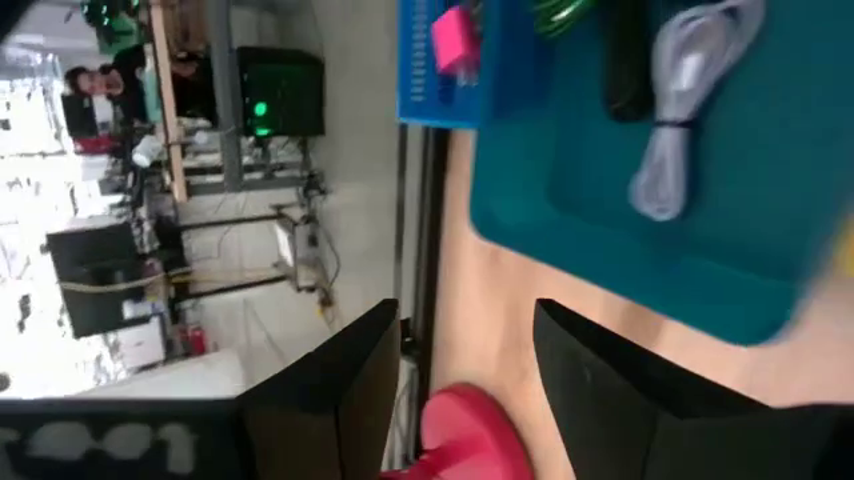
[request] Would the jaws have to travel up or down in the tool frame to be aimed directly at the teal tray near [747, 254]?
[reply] down
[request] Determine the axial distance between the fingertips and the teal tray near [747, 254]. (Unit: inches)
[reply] 4.2 in
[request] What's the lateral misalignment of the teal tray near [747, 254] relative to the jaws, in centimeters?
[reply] right: 15.2 cm
